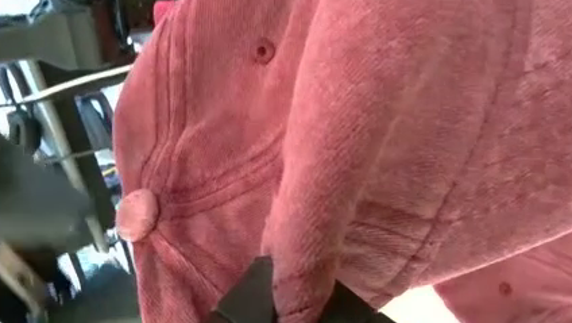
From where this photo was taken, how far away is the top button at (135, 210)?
138 mm.
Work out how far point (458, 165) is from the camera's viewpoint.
122 mm.
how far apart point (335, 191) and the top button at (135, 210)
76 mm.
